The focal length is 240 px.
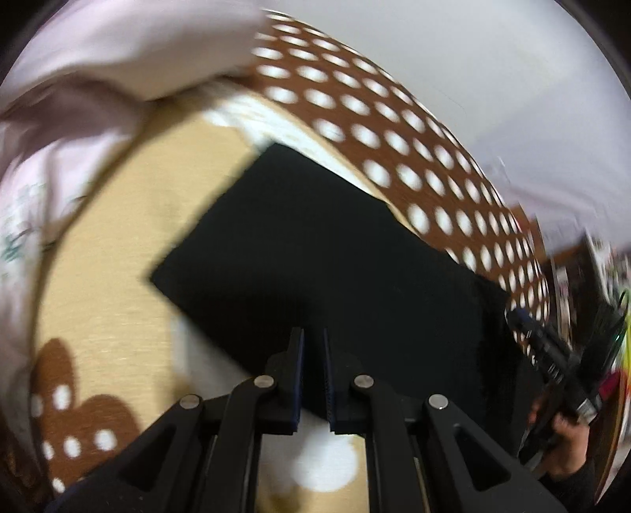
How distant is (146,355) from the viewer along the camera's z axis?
0.403ft

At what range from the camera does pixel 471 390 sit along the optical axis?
0.701 ft

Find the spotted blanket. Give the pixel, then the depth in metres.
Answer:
(394, 138), 0.248 metres

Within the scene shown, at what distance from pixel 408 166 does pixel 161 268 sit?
26.9cm

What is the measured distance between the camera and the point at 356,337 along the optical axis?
179 millimetres

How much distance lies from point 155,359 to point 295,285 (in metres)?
0.110

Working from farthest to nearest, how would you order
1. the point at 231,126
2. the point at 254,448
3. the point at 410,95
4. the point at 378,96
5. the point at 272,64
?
the point at 410,95 > the point at 378,96 > the point at 272,64 > the point at 231,126 > the point at 254,448

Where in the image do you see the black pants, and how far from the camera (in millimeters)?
(335, 256), 188 millimeters

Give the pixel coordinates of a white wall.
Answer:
[473,79]

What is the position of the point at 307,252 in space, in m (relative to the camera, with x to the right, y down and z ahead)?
(-0.003, -0.014, 0.180)

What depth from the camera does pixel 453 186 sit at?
0.890 ft

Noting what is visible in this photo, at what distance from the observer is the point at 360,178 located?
8.85 inches

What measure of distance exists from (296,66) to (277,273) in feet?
0.843

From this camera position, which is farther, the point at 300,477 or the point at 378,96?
the point at 378,96

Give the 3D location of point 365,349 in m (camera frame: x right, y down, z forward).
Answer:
(0.042, 0.061, 0.180)

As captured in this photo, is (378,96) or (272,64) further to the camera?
(378,96)

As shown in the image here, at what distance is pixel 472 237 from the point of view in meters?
0.273

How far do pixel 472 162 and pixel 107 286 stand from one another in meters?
0.477

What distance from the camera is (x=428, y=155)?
262 mm

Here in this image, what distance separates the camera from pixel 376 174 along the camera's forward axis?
0.763ft
